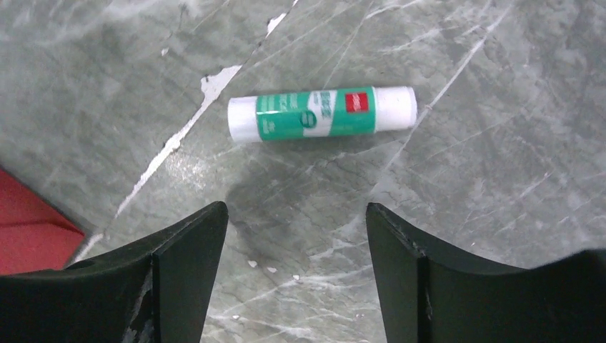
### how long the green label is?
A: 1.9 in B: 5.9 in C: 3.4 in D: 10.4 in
A

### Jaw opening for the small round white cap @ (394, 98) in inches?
0.7 in

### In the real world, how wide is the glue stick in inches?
0.8 in

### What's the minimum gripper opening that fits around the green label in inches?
0.7 in

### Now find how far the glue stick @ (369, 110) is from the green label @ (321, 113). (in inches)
0.8 in

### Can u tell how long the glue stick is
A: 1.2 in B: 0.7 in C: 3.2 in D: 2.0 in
C

